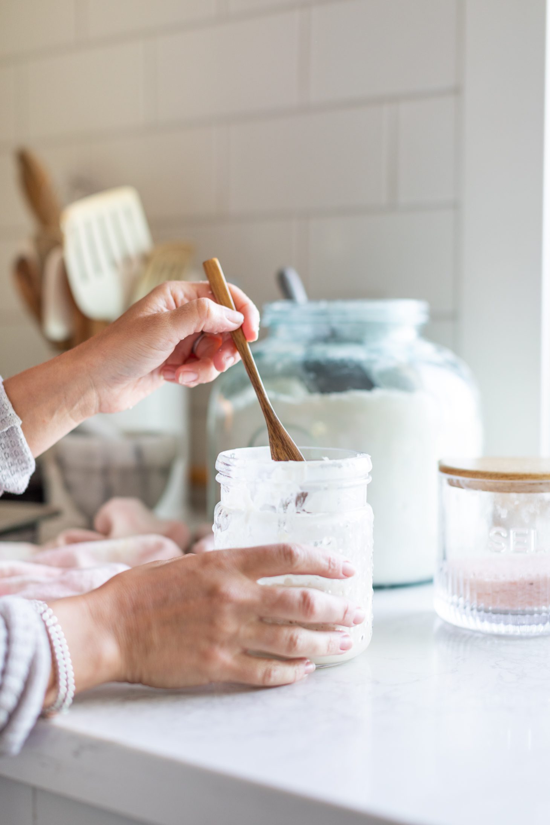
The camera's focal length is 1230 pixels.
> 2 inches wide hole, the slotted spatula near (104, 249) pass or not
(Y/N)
N.
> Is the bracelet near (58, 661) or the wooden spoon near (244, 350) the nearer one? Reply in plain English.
Measured from the camera, the closer of the bracelet near (58, 661) and the wooden spoon near (244, 350) is the bracelet.
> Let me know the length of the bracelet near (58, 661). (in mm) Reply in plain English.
The real-world length of the bracelet near (58, 661) comes to approximately 57 millimeters.
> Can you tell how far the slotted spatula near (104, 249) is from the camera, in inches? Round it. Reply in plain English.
The camera is separated from the slotted spatula near (104, 249) by 42 inches.
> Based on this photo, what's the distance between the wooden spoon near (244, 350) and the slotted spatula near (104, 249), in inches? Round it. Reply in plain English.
Measured point to point, the wooden spoon near (244, 350) and the slotted spatula near (104, 249) are 14 inches apart.
